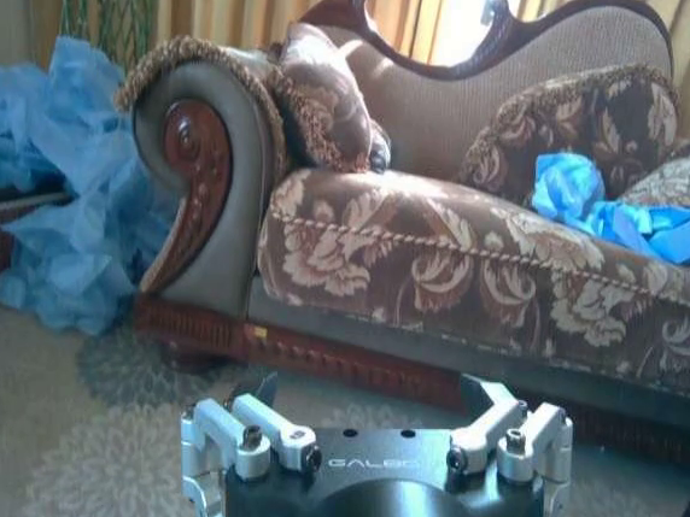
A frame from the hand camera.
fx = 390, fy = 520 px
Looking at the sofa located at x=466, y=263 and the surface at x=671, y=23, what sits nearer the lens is the sofa located at x=466, y=263.
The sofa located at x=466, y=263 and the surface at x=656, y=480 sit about three feet from each other.
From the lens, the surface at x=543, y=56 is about five feet away.
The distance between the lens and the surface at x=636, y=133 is five feet.
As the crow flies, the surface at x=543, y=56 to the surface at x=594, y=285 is four feet.
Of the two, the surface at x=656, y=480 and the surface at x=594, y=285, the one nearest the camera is the surface at x=594, y=285.
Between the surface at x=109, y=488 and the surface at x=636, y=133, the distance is six feet.
